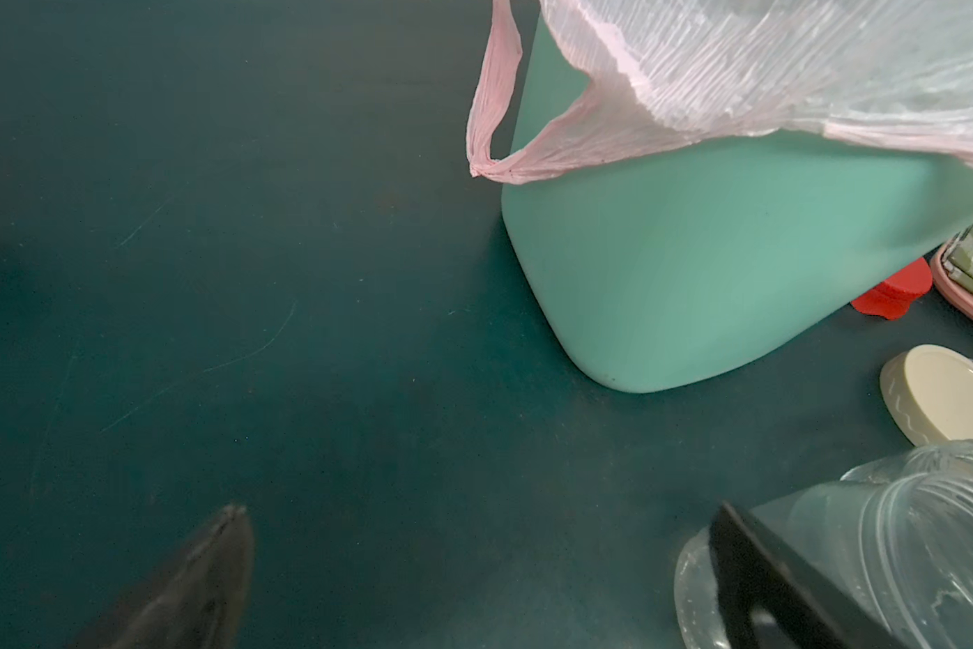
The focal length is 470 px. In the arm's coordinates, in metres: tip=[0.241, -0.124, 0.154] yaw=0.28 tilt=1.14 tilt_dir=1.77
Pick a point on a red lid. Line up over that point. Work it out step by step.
Red lid: pixel (888, 300)
Where the gripper would land: (418, 607)
Gap right in the image ≈ 0.337 m
Gap up in the image ≈ 0.183 m
Image right, in the arm's axes = (cos(yaw), sin(yaw)) = (cos(0.28), sin(0.28)) = (0.961, 0.276)
Image up, in the arm's axes = (-sin(yaw), cos(yaw)) = (-0.276, 0.961)
Move = gap right × image right + gap up × image up = 0.337 × (0.961, 0.276) + 0.183 × (-0.276, 0.961) = (0.273, 0.269) m
Goal = tip + move = (0.241, -0.124) + (0.273, 0.269) = (0.514, 0.145) m
Distance to move = √(0.273² + 0.269²) = 0.383 m
Lined up to begin with (within 0.02 m)? 0.383 ≥ 0.02, so no
